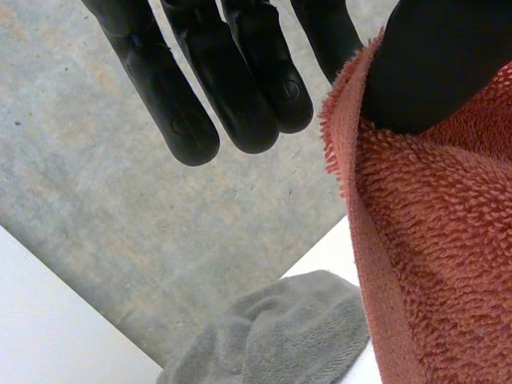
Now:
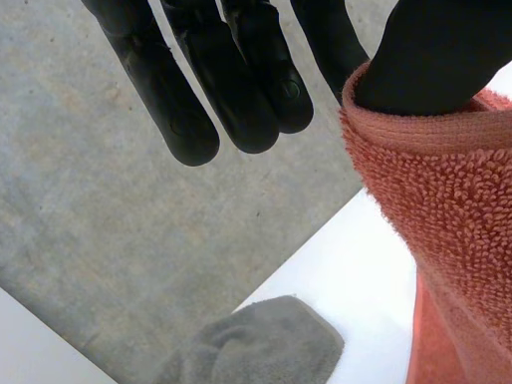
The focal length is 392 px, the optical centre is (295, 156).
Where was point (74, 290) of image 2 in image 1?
[109, 266]
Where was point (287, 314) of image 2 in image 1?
[320, 286]
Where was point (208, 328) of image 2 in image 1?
[241, 302]
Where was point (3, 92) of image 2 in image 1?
[41, 70]
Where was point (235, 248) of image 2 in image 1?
[267, 227]
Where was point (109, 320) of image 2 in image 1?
[143, 297]
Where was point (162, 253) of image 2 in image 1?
[195, 231]
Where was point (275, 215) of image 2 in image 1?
[307, 194]
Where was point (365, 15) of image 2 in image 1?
out of view
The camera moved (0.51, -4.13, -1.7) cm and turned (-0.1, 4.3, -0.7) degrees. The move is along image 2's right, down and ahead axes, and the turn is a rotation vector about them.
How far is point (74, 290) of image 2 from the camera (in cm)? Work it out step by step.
Match in image 1: (109, 266)
Lens distortion: small
Without the rotation = (109, 266) rotated by (0.1, -4.3, 0.7) degrees = (70, 267)
Parallax in y = 267 − 290 = -23 px
Pixels from centre = 267 − 156 = 111 px
Depth = (focal length × move down − pixels from centre × move ahead) / parallax = (392 × (-4.13) − 111 × (-1.7)) / (-23) = (-1618.96 − (-188.7)) / (-23) = -1430.26 / (-23) = 62.2 cm
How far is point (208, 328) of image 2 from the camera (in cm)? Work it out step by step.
Match in image 1: (241, 302)
Lens distortion: small
Without the rotation = (241, 302) rotated by (0.1, -4.3, 0.7) degrees = (209, 302)
Parallax in y = 302 − 328 = -26 px
Pixels from centre = 302 − 156 = 146 px
Depth = (focal length × move down − pixels from centre × move ahead) / parallax = (392 × (-4.13) − 146 × (-1.7)) / (-26) = (-1618.96 − (-248.2)) / (-26) = -1370.76 / (-26) = 52.7 cm
